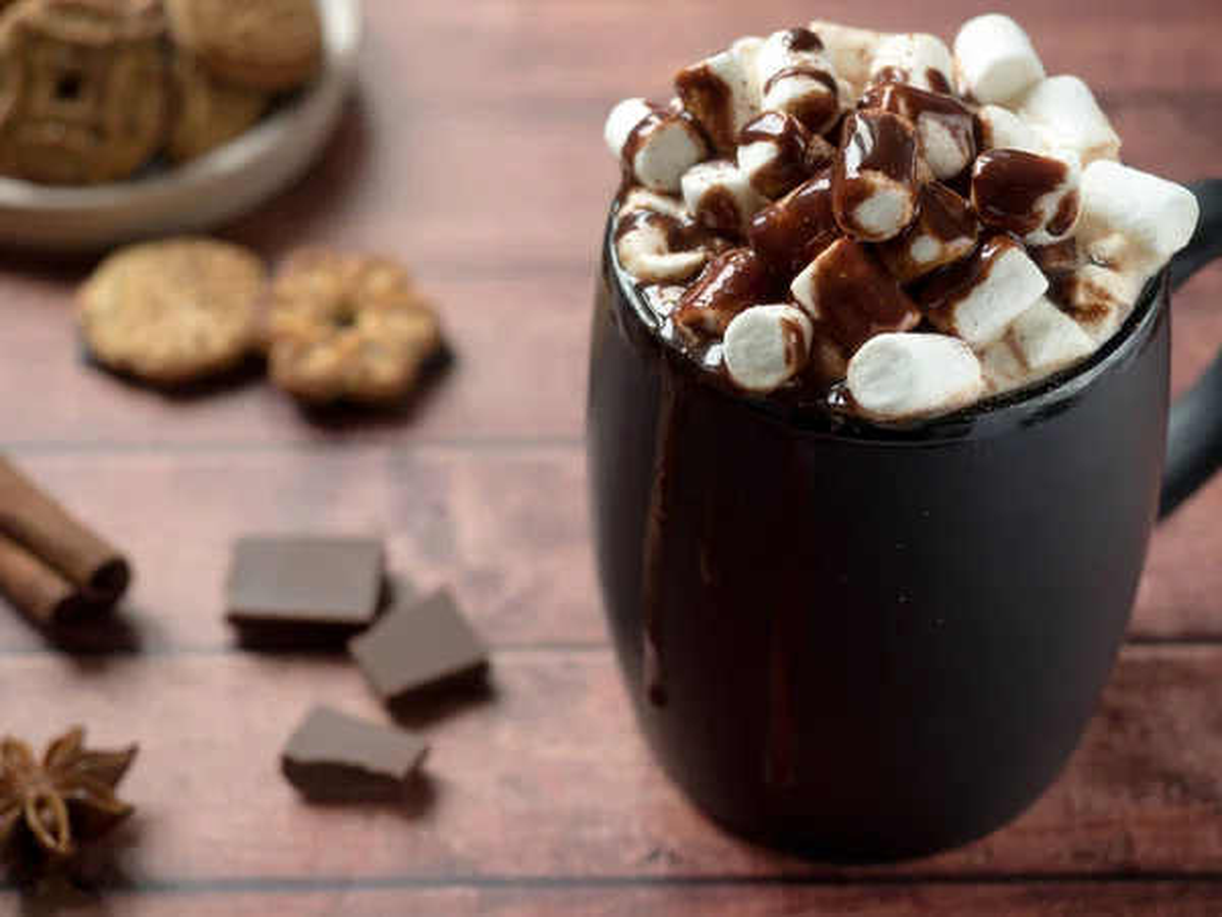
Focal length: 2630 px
- distance from camera to the oat cookie at pixel (172, 308)?
a. 55.6 centimetres
b. 30.3 centimetres
c. 102.1 centimetres
d. 187.5 centimetres
- a. 55.6 centimetres
- Distance of the mini marshmallow at pixel (876, 176) from the lens?
a. 26.0 centimetres
b. 37.7 centimetres
- b. 37.7 centimetres
- Give the depth of the pile of marshmallows relative to the camera.
a. 78.3 centimetres
b. 37.8 centimetres
- b. 37.8 centimetres
- Is the chocolate chunk at pixel (304, 591) nearer the camera than the hot chocolate drink at pixel (876, 426) is?
a. Yes
b. No
- b. No
- Say the depth of the spot at (984, 738).
a. 246.9 centimetres
b. 76.8 centimetres
c. 137.7 centimetres
d. 42.8 centimetres
- d. 42.8 centimetres
- What's the camera's distance to the spot at (31, 661)?
a. 74.1 centimetres
b. 49.8 centimetres
- b. 49.8 centimetres
- depth from camera for the spot at (689, 290)
a. 39.6 centimetres
b. 22.5 centimetres
c. 12.7 centimetres
d. 69.8 centimetres
- a. 39.6 centimetres
